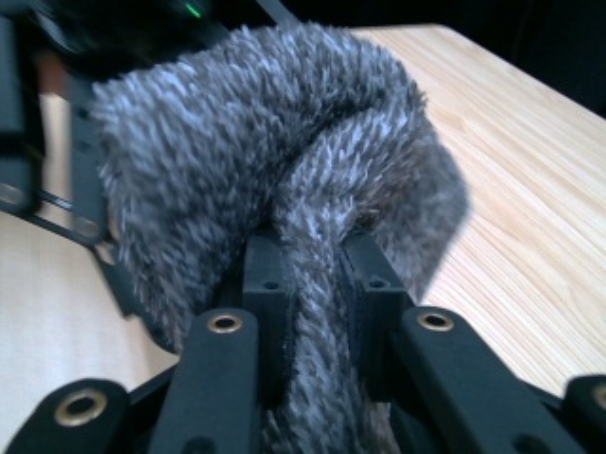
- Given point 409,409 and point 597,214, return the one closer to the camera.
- That would be point 409,409.
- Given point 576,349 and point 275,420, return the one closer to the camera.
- That would be point 275,420.
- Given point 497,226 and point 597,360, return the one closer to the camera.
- That would be point 597,360.
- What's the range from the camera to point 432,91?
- Maybe 46.0 centimeters.
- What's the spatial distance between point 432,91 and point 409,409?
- Estimated: 44.7 centimeters.
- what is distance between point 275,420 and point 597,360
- They're about 24.6 centimeters apart.
